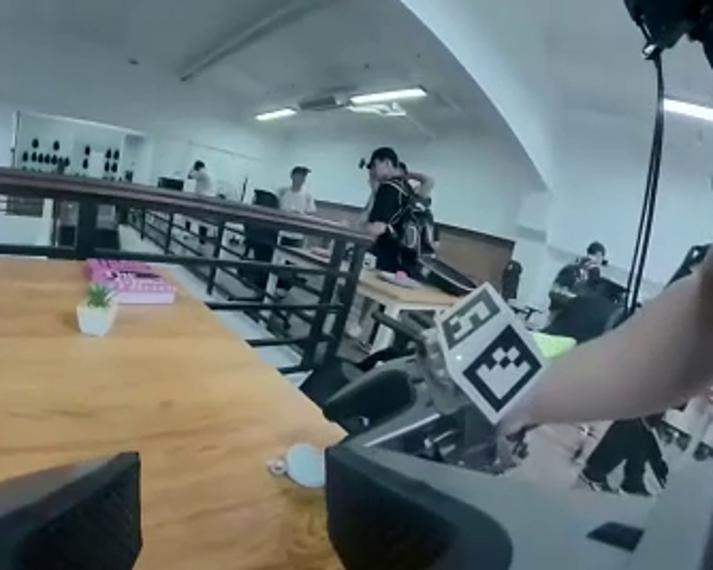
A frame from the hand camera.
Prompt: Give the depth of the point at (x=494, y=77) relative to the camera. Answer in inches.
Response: Around 87.7 inches

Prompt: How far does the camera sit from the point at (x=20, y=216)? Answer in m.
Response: Around 3.409 meters

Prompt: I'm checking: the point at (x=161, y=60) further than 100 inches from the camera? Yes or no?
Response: Yes

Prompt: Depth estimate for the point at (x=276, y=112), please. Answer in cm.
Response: Around 532.3 centimeters

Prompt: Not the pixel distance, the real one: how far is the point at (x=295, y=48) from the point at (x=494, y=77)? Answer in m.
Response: Around 2.912 meters

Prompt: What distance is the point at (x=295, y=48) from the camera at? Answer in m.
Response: Around 3.841 meters

